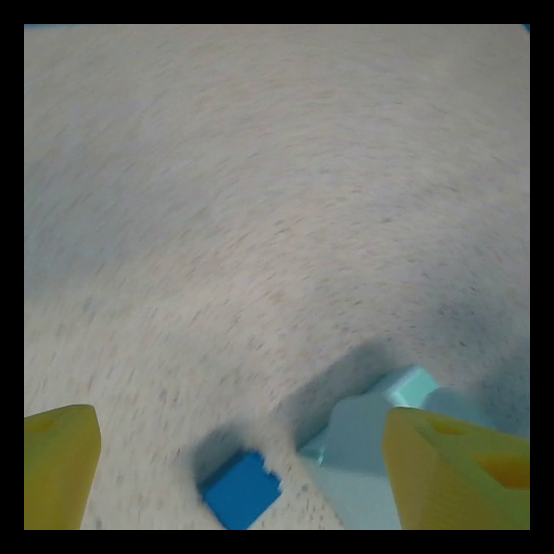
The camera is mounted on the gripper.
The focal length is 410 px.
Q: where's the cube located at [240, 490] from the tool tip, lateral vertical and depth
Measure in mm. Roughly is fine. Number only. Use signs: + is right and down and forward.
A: [1, 152, 92]
